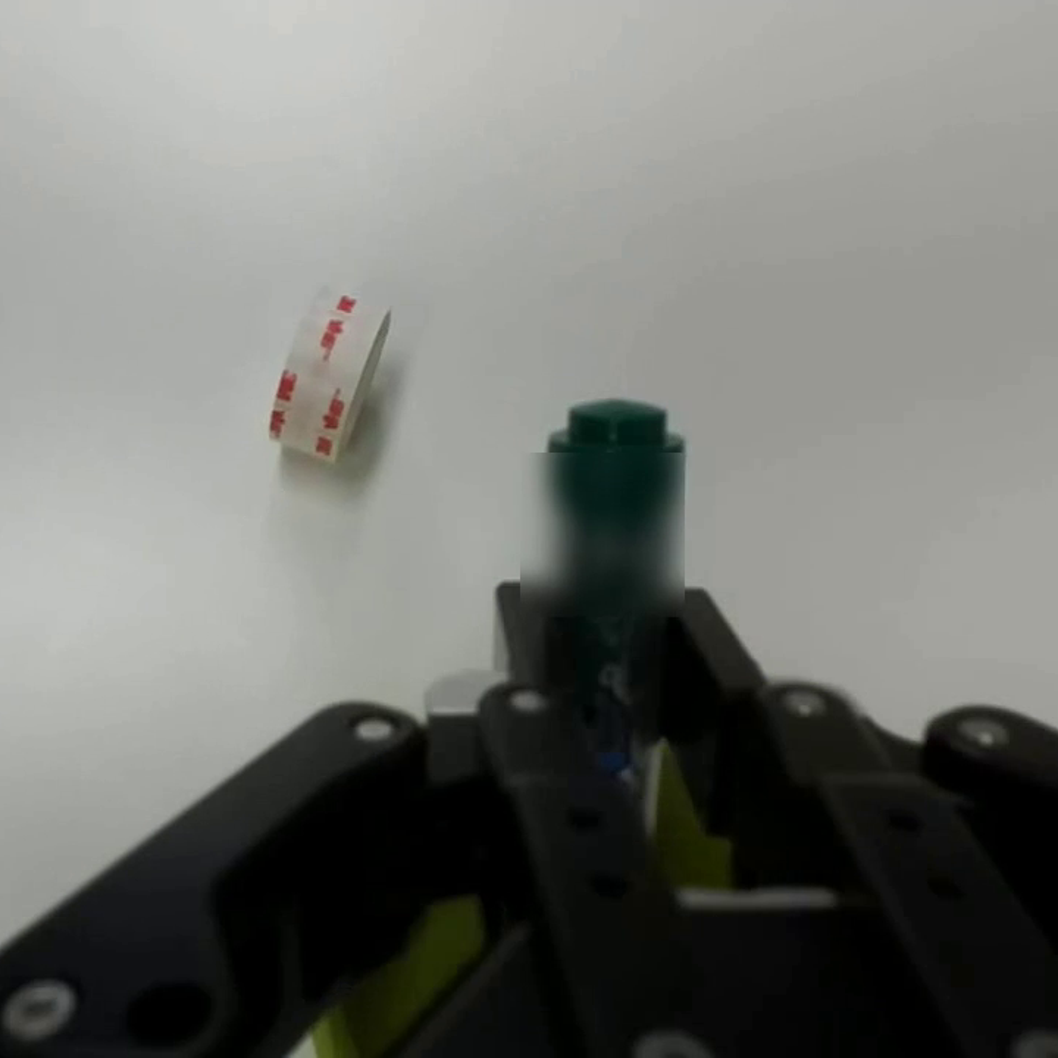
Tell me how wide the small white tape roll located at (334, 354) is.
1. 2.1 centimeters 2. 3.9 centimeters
1
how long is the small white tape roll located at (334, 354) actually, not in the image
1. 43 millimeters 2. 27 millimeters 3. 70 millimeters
1
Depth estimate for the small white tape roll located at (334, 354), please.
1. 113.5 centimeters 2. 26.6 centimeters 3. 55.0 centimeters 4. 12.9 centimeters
2
